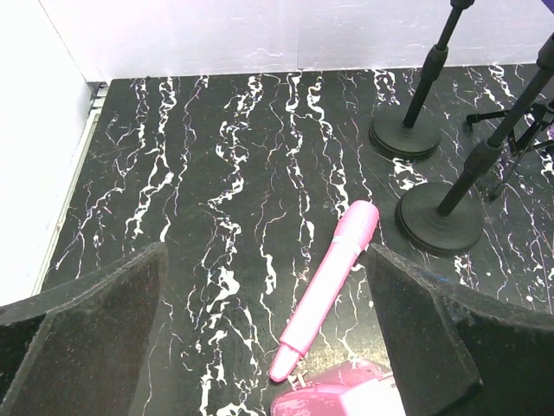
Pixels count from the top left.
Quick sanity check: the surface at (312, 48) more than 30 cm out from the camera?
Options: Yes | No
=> Yes
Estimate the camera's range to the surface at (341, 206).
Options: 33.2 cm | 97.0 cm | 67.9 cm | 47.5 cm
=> 47.5 cm
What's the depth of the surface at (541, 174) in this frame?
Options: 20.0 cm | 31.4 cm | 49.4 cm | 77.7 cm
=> 49.4 cm
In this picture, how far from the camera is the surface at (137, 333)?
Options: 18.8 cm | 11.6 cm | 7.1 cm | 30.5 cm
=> 11.6 cm
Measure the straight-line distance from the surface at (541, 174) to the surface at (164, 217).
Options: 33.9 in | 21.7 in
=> 21.7 in
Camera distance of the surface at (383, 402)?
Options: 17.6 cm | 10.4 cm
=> 17.6 cm
